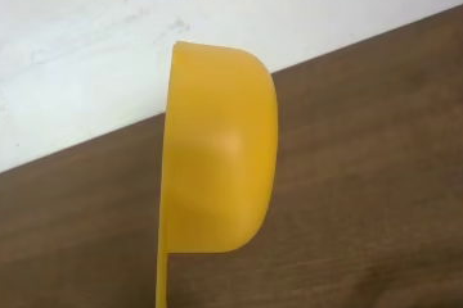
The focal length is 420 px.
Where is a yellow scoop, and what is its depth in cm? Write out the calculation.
Pixel: (220, 114)
Endpoints: (161, 191), (267, 199)
Size in pixels = √((267 - 161)² + (199 - 191)²) = 106 px
Real size ≈ 2.8 cm
Distance = focal length · real size / size in pixels = 420 · 2.8 / 106 = 11.1 cm
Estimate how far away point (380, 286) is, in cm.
29.9
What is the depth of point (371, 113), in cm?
37.1
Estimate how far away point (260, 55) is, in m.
0.432
